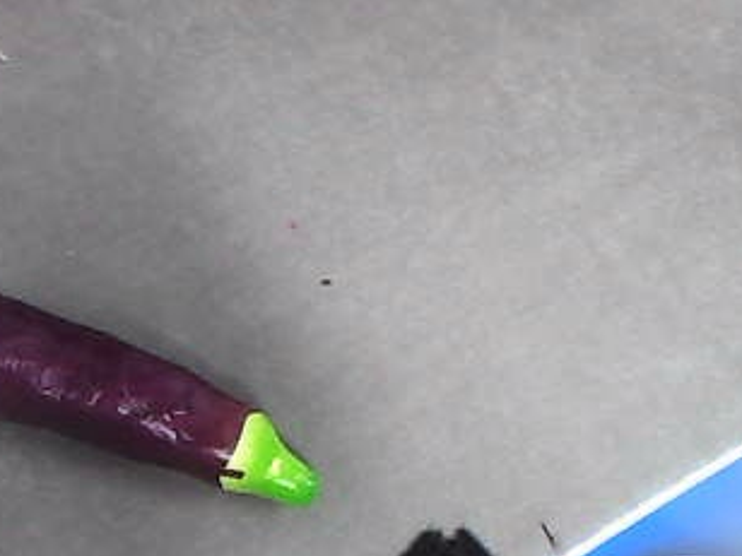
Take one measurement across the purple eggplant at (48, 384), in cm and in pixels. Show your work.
Physical span ~ 3.4 cm
Edges: (37, 427), (66, 318)
Span in the image = sqrt((66 - 37)**2 + (427 - 318)**2) = 113 px
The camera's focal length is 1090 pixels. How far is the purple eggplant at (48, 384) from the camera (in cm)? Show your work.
Distance from the camera = focal length * physical span / span in the image = 1090 * 3.4 / 113 = 32.8 cm
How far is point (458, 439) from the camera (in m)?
0.37
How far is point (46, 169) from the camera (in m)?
0.39
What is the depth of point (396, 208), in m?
0.40
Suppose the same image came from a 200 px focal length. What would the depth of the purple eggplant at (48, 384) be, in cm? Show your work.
Distance from the camera = focal length * physical span / span in the image = 200 * 3.4 / 113 = 6.0 cm
